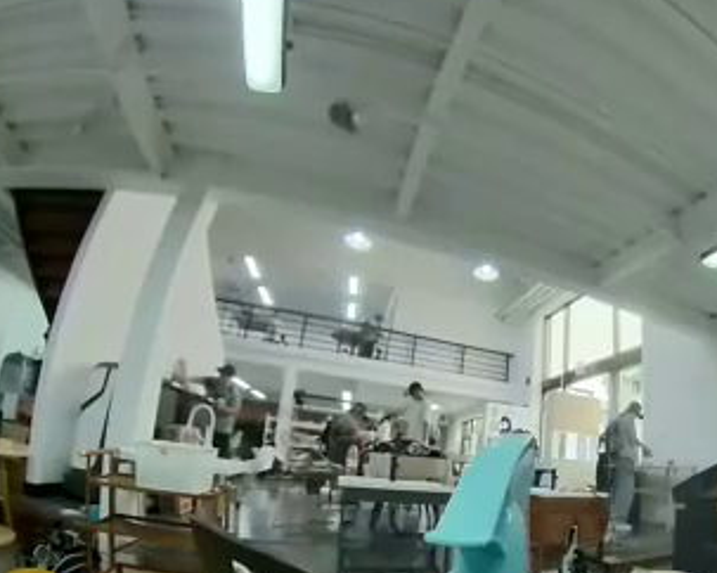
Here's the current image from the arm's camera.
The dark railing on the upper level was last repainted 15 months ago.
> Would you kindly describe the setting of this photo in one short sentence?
It is a large, bright indoor workshop-like space with a high white ceiling and people at work.
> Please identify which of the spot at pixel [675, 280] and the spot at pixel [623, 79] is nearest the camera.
the spot at pixel [623, 79]
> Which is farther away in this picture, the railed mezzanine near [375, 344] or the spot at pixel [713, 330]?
Farther: the railed mezzanine near [375, 344]
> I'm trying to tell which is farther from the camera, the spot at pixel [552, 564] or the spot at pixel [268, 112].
I think the spot at pixel [268, 112].
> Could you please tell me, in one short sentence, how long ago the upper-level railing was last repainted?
It was last repainted 15 months ago.
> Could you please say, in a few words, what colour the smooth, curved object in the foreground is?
Teal or light blue
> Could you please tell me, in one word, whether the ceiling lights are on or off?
On
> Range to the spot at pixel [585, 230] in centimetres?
Estimated at 260 centimeters.
